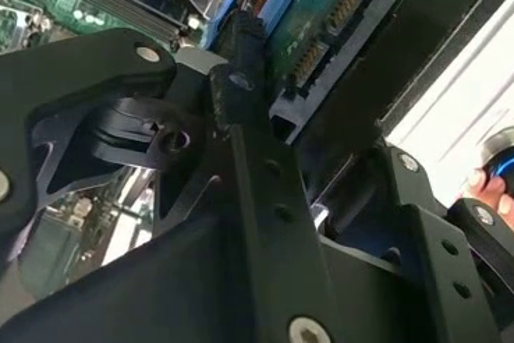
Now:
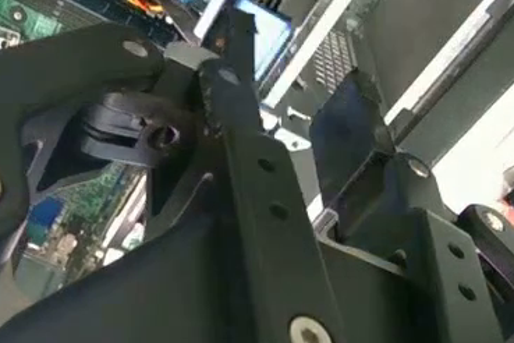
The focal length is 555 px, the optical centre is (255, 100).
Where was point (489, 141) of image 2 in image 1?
[473, 111]
